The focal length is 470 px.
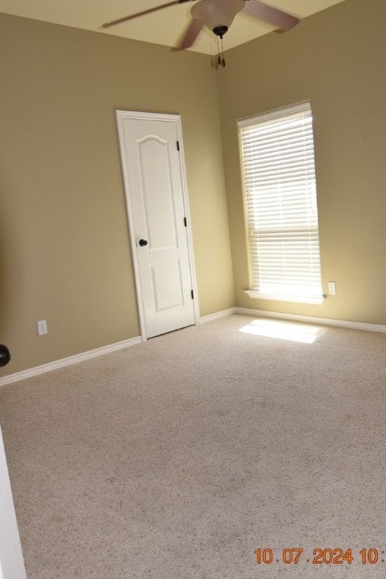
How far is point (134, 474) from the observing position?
2308 mm

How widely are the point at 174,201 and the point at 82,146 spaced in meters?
1.08

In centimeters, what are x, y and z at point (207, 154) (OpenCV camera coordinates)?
(15, -145, 503)

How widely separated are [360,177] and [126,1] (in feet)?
7.70

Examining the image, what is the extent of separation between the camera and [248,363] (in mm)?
3722

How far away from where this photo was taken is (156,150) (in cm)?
457

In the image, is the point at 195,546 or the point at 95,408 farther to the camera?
the point at 95,408

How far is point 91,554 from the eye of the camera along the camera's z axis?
1801 millimetres

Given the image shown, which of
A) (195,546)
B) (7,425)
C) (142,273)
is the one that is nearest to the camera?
(195,546)

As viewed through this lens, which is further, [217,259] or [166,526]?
[217,259]

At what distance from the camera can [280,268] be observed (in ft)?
15.9

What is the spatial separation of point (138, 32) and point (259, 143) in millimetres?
1534

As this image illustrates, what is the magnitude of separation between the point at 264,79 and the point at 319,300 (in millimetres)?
2234

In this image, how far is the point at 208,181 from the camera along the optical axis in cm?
506

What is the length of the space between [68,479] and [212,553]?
891 mm

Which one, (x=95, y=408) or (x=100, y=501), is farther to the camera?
(x=95, y=408)

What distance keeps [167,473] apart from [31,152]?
2.75m

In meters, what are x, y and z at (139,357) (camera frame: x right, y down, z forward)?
(-0.47, 0.59, 4.16)

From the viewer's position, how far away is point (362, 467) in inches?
85.6

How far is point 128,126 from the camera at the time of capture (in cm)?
436

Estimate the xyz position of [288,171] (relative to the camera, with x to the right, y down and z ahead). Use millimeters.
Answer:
(925, -1147, 4540)

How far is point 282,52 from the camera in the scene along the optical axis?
4.38 metres

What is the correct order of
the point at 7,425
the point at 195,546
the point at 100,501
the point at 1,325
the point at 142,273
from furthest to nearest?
the point at 142,273 > the point at 1,325 > the point at 7,425 > the point at 100,501 > the point at 195,546
